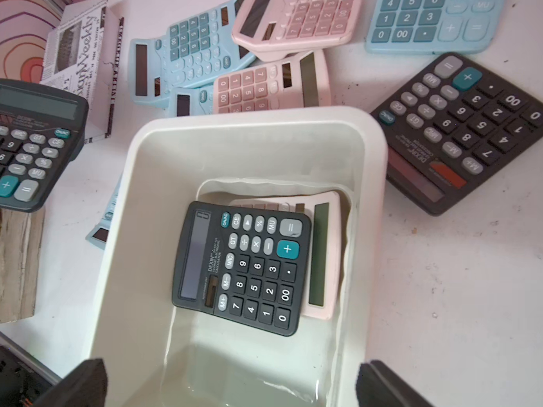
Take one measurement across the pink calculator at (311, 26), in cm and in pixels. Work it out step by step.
True size ~ 14.8 cm
Opposite edges: (233, 26), (355, 26)
Size in the image = 355 - 233 = 122 px
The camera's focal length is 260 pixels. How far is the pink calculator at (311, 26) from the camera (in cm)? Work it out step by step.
Depth = focal length * true size / size in the image = 260 * 14.8 / 122 = 31.5 cm
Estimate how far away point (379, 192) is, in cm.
16.1
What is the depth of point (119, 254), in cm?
24.4
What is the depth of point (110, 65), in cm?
50.6
